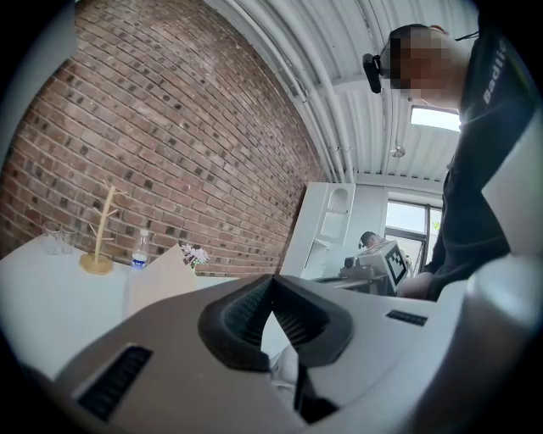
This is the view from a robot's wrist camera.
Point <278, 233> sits 132.1 cm from the camera.
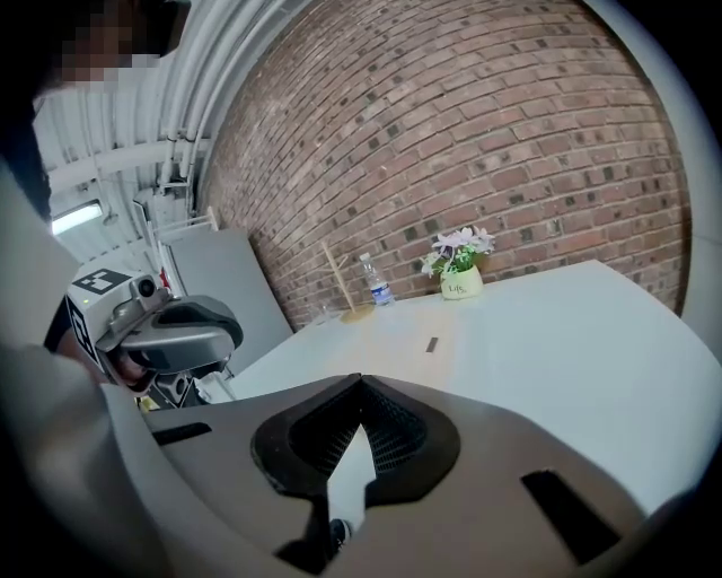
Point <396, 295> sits 69.8 cm from the camera.
